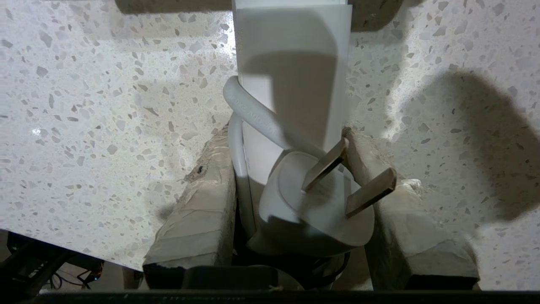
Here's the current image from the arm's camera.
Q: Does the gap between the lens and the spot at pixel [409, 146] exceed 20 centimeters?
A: no
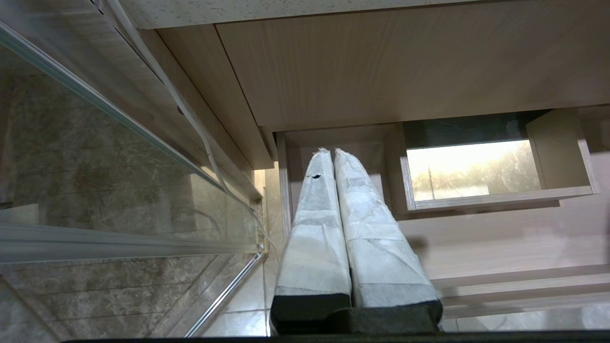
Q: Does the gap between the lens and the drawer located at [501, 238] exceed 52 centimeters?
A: yes
